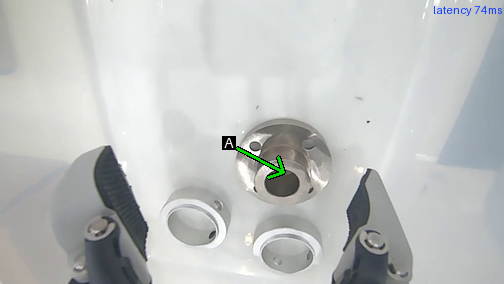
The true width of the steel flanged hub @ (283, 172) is 5.3 centimetres.
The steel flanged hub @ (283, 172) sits 13.3 centimetres from the camera.
